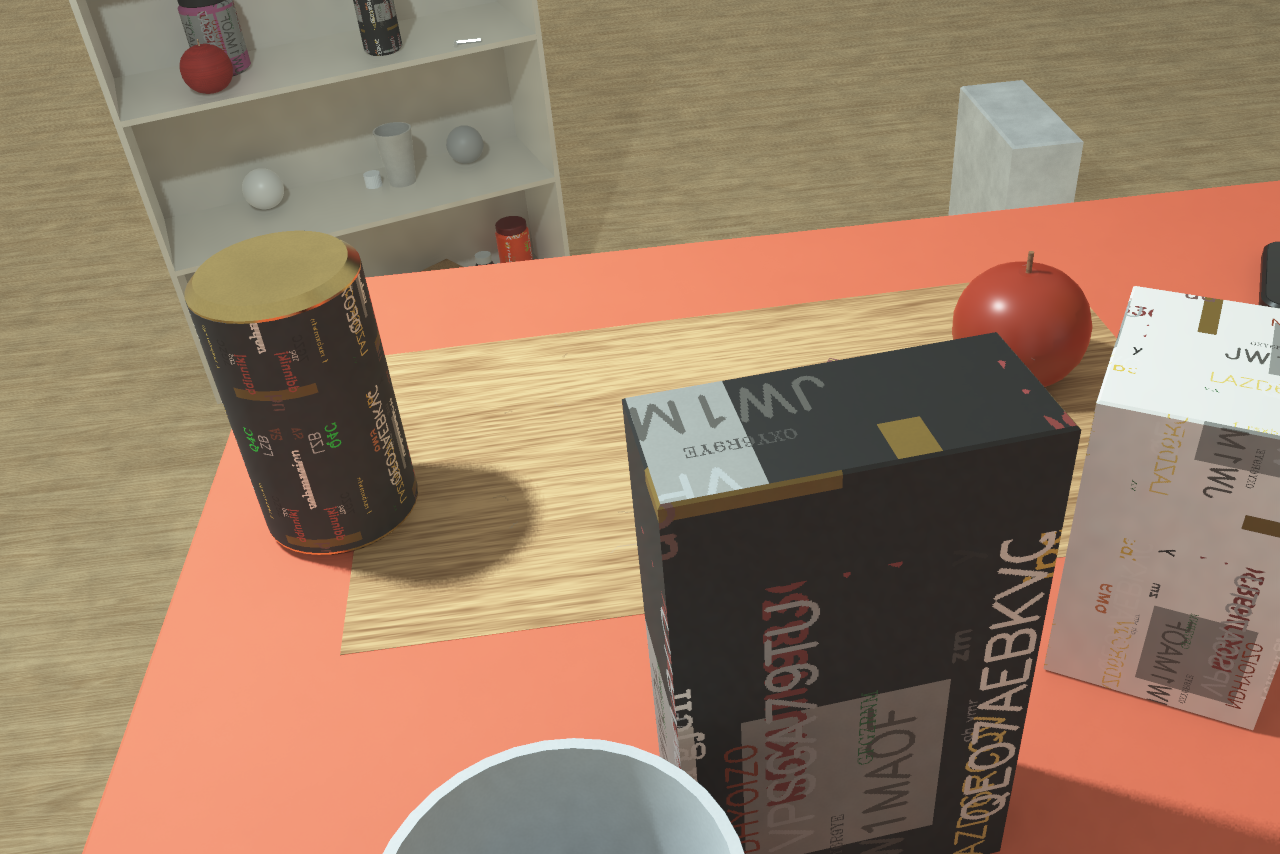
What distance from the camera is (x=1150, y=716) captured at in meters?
0.385

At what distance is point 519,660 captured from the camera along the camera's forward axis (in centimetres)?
42.6

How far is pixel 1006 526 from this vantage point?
0.265 metres

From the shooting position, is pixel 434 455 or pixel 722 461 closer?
pixel 722 461

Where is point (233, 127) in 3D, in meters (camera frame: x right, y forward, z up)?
(-0.707, 1.985, 0.521)

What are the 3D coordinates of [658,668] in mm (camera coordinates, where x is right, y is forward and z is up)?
(5, 306, -65)

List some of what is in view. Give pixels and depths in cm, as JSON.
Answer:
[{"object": "box", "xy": [851, 590], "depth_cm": 26.8}]

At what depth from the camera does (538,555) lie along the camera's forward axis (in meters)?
0.471

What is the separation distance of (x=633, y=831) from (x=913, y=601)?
0.306ft

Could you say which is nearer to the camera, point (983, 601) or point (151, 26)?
point (983, 601)

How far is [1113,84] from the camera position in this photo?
2.852 metres

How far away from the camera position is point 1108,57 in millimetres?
3000

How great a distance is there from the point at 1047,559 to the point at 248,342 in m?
0.284

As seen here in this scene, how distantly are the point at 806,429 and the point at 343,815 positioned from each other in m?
0.222

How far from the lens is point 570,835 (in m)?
0.298

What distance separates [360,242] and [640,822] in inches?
79.76

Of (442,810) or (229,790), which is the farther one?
(229,790)

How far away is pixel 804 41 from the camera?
3280mm
